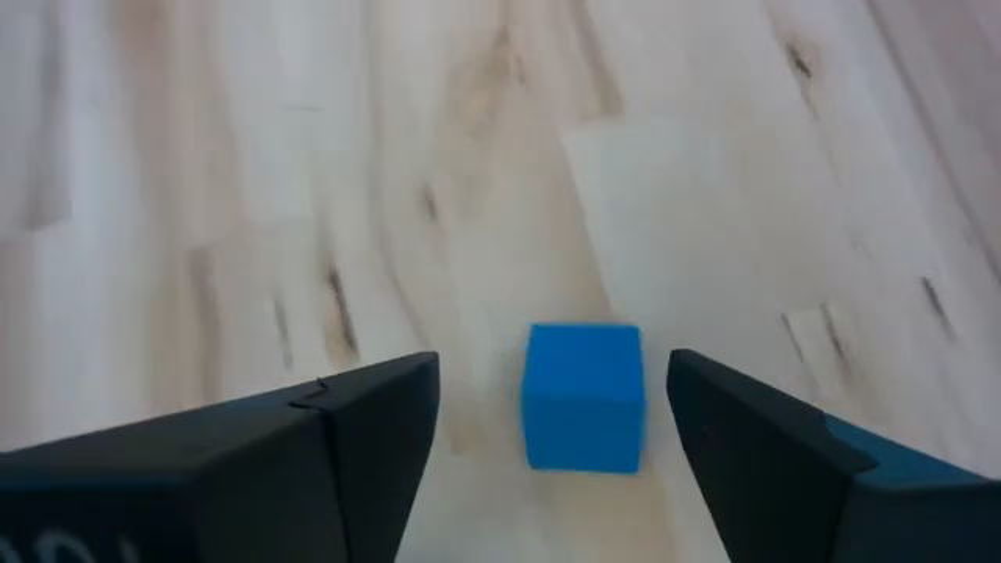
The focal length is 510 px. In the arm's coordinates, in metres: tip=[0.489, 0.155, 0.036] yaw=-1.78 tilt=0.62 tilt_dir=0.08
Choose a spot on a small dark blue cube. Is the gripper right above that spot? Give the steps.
Small dark blue cube: at (582, 396)
Spot straight below the gripper: (559, 378)
Offset right in the picture: about 0.005 m
Offset up in the picture: about -0.004 m
Picture right, in the arm's axes = (cos(yaw), sin(yaw)) = (cos(-1.78), sin(-1.78)) = (-0.208, -0.978)
Picture up, in the arm's axes = (-sin(yaw), cos(yaw)) = (0.978, -0.208)
Move = offset right * picture right + offset up * picture up = 0.005 * (-0.208, -0.978) + (-0.004) * (0.978, -0.208) = (-0.005, -0.004) m
Goal = tip + move = (0.489, 0.155) + (-0.005, -0.004) = (0.484, 0.151) m
Length of the move = sqrt((-0.005)^2 + (-0.004)^2) = 0.006 m
Lined up (within 0.02 m)? 0.006 < 0.02, so yes
